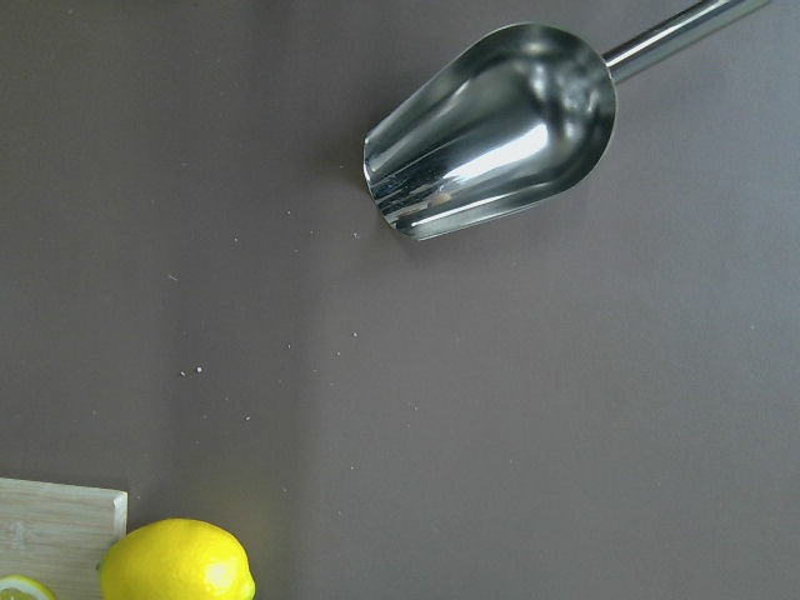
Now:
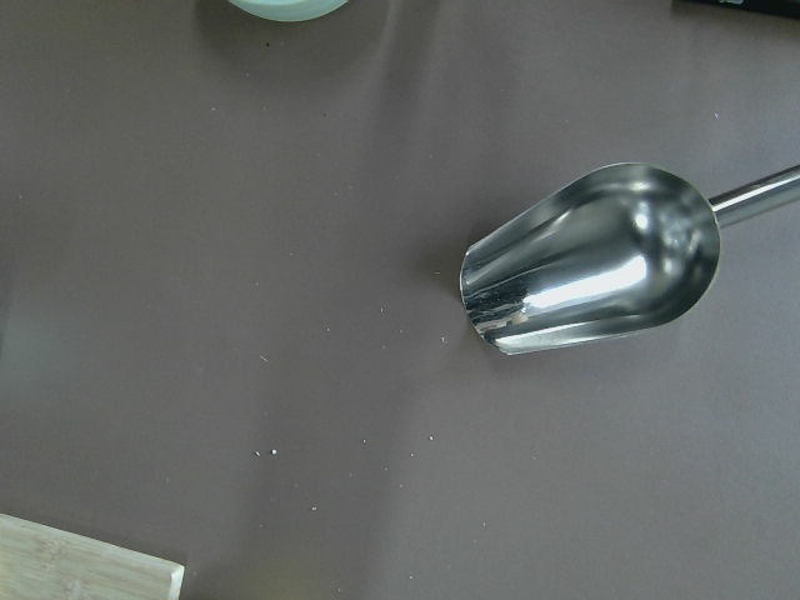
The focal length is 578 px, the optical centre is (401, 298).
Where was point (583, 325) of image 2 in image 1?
[496, 200]
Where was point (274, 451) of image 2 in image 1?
[199, 369]
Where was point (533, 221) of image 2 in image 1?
[432, 97]
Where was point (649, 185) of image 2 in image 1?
[543, 46]
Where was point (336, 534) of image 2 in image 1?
[274, 438]
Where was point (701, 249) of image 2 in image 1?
[599, 108]
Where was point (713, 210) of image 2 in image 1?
[607, 66]
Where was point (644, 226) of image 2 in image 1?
[542, 91]
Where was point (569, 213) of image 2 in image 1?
[467, 84]
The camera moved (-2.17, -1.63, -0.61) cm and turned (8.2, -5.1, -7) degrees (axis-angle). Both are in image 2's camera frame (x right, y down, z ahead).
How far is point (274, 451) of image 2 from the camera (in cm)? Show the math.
Match in image 1: (199, 369)
Lens distortion: small
Corrected for the turn = (199, 369) rotated by (-8.2, 5.1, 7) degrees = (239, 429)
Shift in x = 239 − 274 = -35 px
Pixels from centre = 239 − 401 = -162 px
Depth = (focal length × move right − pixels from centre × move ahead) / shift = (578 × (-2.17) − (-162) × (-0.61)) / (-35) = (-1254.26 − 98.82) / (-35) = -1353.08 / (-35) = 38.7 cm
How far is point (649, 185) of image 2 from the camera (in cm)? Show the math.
Match in image 1: (543, 46)
Lens distortion: small
Corrected for the turn = (543, 46) rotated by (-8.2, 5.1, 7) degrees = (615, 155)
Shift in x = 615 − 649 = -34 px
Pixels from centre = 615 − 401 = 214 px
Depth = (focal length × move right − pixels from centre × move ahead) / shift = (578 × (-2.17) − 214 × (-0.61)) / (-34) = (-1254.26 − (-130.54)) / (-34) = -1123.72 / (-34) = 33.1 cm
